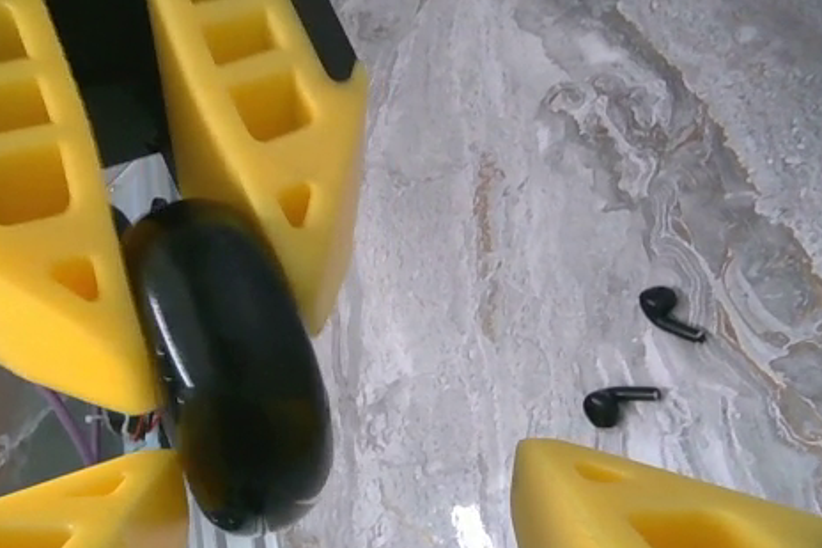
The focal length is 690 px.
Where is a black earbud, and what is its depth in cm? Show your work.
Location: (659, 300)
Edge pixels: (649, 289), (687, 340)
Size in the image = sqrt((687 - 649)**2 + (340 - 289)**2) = 64 px
True size ~ 2.7 cm
Depth = focal length * true size / size in the image = 690 * 2.7 / 64 = 29.1 cm
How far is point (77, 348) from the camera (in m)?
0.08
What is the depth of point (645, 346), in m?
0.31
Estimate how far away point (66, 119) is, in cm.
9.6
